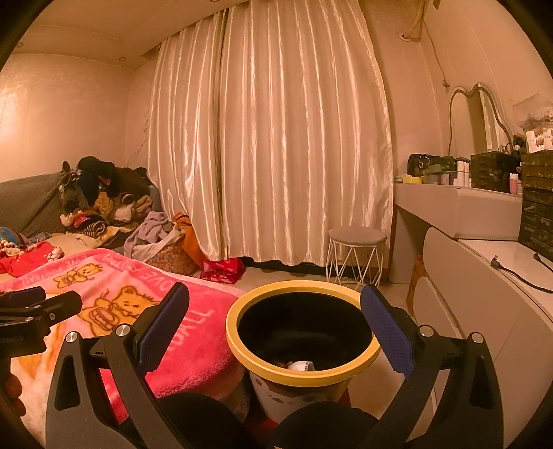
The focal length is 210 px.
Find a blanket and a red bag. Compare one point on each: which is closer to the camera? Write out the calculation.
Blanket: pixel (116, 287), depth ~ 42.3 cm
Red bag: pixel (225, 271), depth ~ 159.9 cm
Compare the depths: 42.3 < 159.9
Closer: blanket
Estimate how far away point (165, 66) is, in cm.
157.9
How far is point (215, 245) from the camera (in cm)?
161.4
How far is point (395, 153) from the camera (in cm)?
124.0
